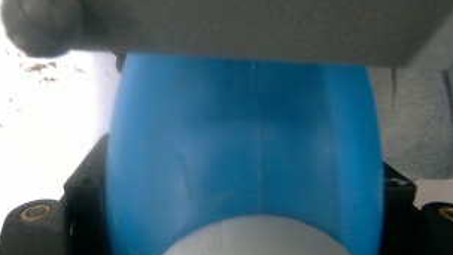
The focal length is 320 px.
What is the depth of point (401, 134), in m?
0.329
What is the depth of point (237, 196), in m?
0.065
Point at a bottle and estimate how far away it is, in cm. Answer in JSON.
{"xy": [242, 178], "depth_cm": 6.5}
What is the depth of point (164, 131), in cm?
6.8
